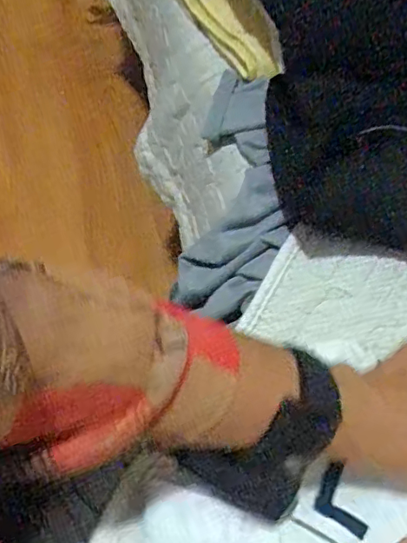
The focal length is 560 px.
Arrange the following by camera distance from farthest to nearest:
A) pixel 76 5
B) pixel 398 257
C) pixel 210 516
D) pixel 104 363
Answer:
pixel 76 5, pixel 398 257, pixel 210 516, pixel 104 363

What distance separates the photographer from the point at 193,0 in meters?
0.58

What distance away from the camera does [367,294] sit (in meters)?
0.43

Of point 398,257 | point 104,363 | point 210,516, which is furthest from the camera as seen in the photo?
point 398,257

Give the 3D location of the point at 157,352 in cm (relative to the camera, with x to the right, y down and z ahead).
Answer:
(-2.0, 3.5, 24.2)

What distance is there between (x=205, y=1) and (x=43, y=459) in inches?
19.22

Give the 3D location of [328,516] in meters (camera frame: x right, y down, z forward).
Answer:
(0.075, 0.147, 0.333)

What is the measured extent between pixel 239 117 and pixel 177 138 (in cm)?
11.4

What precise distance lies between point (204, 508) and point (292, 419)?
0.243 ft

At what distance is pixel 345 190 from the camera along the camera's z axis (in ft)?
1.50

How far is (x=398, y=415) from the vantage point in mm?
315

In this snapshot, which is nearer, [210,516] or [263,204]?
[210,516]

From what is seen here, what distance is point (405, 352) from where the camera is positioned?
35.2 centimetres

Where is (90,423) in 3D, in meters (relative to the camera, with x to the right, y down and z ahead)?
(-0.050, 0.067, 0.242)

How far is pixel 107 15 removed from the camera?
113.5 centimetres

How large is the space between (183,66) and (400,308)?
0.34 metres

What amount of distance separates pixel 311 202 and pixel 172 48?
0.28m

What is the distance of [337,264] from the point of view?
0.44 m

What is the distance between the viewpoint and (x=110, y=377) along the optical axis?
23.4 cm

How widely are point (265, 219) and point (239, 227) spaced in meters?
0.02

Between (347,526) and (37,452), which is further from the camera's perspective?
(347,526)

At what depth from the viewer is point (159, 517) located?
0.32 meters
